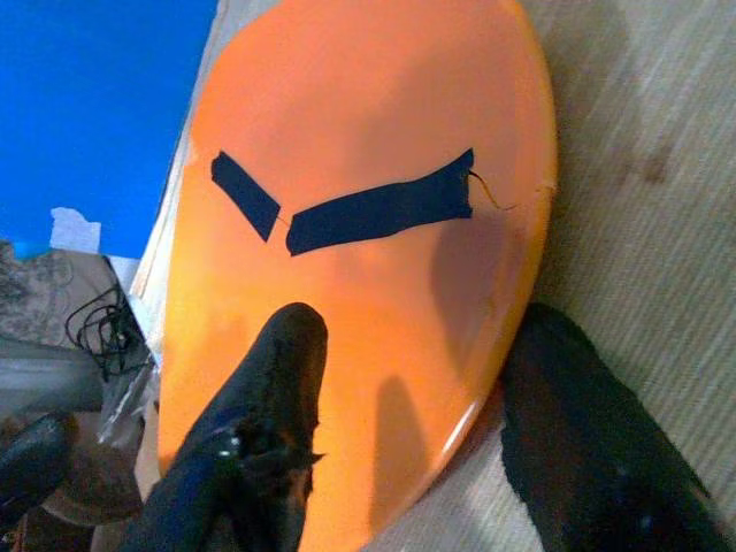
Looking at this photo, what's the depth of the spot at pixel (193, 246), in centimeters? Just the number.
26.7
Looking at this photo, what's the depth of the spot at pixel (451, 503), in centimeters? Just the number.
10.8
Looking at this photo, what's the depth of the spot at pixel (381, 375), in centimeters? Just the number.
12.3
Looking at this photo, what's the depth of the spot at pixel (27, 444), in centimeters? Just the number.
18.4
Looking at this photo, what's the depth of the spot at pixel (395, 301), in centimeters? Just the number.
12.5
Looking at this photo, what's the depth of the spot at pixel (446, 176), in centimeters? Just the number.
11.6
